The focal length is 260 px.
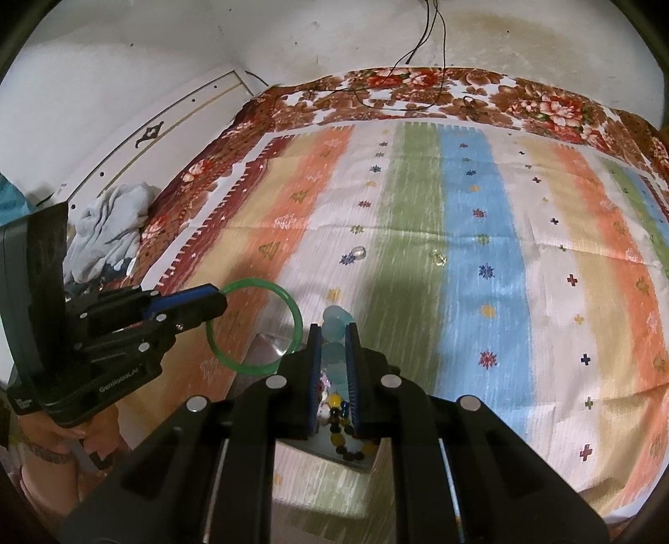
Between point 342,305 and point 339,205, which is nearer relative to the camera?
point 342,305

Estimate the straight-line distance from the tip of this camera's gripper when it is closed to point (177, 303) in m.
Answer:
0.10

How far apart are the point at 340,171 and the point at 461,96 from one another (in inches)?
22.42

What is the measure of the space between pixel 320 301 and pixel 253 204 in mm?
291

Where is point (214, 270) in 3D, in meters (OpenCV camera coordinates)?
(-0.207, -0.001, 0.408)

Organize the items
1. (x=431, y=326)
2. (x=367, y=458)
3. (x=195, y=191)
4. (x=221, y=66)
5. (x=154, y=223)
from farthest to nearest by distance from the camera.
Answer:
1. (x=221, y=66)
2. (x=195, y=191)
3. (x=154, y=223)
4. (x=431, y=326)
5. (x=367, y=458)

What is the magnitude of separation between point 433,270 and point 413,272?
28mm

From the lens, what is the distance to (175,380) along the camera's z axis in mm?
289

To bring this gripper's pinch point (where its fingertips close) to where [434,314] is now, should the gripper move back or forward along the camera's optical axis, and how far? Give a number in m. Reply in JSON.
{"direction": "forward", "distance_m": 0.150}

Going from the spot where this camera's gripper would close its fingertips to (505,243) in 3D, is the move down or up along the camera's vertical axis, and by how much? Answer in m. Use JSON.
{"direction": "up", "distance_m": 0.076}

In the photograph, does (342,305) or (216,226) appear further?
(216,226)

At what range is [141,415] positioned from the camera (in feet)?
0.86

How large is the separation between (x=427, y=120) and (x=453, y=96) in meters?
0.23

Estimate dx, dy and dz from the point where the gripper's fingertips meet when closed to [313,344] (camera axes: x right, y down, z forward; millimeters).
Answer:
(-10, -6, -27)

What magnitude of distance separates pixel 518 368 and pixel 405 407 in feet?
0.79

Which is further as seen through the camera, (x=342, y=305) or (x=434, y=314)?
(x=342, y=305)

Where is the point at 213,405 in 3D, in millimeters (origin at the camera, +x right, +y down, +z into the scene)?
(-37, 41, 64)

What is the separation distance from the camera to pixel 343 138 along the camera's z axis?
23.50 inches

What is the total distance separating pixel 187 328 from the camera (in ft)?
0.46

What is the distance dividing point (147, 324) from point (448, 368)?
0.27 metres

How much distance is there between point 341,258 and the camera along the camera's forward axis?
14.28 inches

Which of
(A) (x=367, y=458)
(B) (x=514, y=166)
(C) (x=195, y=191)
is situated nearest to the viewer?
(A) (x=367, y=458)

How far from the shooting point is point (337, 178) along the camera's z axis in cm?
48.6

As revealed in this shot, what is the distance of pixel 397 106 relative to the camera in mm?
664

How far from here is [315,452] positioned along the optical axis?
0.21 meters

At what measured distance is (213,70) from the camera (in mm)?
809

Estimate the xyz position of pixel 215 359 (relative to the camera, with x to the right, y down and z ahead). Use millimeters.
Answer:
(-157, 116, 298)
